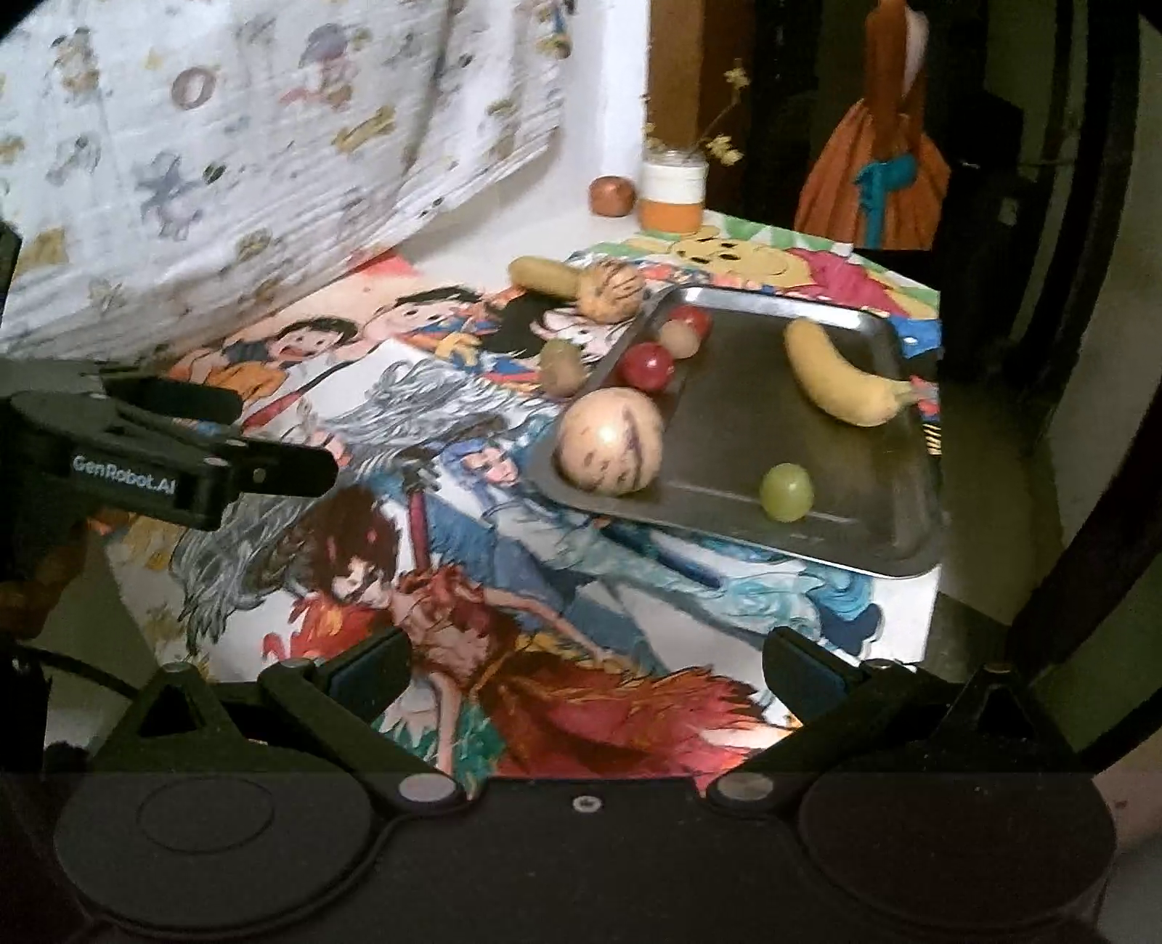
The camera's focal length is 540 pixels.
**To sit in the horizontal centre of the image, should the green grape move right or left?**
left

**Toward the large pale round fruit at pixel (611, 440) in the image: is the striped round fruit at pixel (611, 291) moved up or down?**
down

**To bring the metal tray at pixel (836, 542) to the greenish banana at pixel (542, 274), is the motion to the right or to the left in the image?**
left

